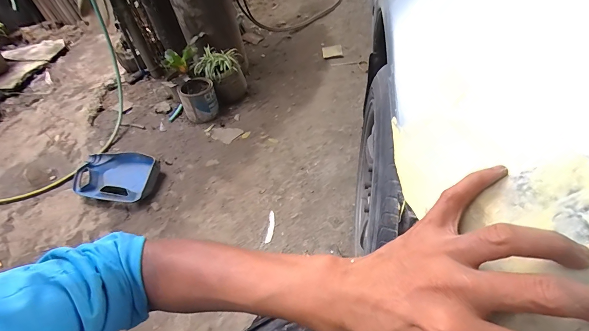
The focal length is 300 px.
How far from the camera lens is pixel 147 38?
1.672m

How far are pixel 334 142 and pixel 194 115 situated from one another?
2.135 feet

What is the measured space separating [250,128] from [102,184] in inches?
24.20

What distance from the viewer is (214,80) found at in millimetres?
1345

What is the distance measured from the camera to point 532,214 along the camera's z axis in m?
0.182

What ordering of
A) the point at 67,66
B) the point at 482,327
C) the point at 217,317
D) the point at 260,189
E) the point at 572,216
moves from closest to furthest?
the point at 482,327
the point at 572,216
the point at 217,317
the point at 260,189
the point at 67,66

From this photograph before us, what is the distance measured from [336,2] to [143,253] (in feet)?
7.810

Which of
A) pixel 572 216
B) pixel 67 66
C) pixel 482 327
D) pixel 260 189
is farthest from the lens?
pixel 67 66

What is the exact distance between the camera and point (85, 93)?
1722 mm

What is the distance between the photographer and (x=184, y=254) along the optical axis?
280 mm

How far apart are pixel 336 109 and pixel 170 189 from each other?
2.582ft

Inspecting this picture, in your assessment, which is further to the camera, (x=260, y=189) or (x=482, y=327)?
(x=260, y=189)

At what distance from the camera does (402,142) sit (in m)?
0.310

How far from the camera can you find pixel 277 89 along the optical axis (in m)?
1.528

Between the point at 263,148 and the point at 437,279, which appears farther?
the point at 263,148

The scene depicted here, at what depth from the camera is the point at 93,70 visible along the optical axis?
1.950 meters

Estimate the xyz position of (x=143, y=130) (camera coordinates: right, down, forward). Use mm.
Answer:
(-704, -162, 1389)

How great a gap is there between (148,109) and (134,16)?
1.483 ft

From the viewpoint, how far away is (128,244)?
290mm

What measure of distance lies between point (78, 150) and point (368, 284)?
153.5 cm

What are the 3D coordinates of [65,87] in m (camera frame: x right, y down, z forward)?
(-1.390, -0.472, 1.803)

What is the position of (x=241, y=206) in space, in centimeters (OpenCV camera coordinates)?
(-18.8, 14.7, 105.4)
